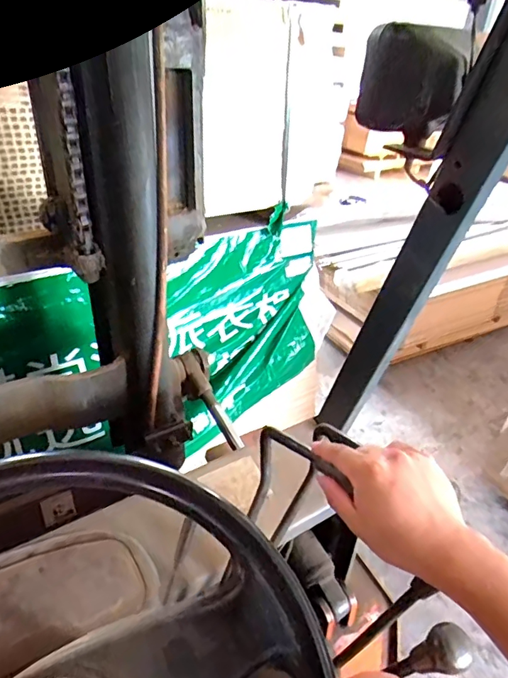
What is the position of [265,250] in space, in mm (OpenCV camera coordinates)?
(42, -342, 1850)

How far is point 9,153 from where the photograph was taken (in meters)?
1.246

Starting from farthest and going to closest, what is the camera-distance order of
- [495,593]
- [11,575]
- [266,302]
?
[266,302]
[11,575]
[495,593]

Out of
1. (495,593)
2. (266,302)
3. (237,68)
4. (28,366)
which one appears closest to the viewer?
(495,593)

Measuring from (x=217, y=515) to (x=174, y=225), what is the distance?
104.6 cm

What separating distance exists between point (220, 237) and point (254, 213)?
33.3cm

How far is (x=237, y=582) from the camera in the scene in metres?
0.328

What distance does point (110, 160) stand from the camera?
0.868 m

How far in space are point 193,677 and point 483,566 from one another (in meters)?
0.226

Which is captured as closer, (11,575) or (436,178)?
(11,575)

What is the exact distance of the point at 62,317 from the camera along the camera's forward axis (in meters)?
1.472

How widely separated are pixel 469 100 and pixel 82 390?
34.30 inches

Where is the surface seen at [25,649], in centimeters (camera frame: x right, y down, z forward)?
(-22.0, 29.9, 46.4)

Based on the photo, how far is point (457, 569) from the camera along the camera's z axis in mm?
369

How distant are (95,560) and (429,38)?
641 millimetres

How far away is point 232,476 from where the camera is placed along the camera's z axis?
2.680 feet

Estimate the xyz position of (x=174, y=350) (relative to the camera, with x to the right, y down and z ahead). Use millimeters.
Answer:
(-291, 43, 1765)

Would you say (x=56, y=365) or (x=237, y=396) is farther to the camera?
(x=237, y=396)

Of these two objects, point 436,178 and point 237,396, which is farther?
point 237,396

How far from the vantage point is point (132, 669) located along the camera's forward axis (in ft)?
1.026

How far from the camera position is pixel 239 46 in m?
1.581

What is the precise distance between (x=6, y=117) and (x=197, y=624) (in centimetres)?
127.2

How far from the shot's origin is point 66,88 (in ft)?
2.579
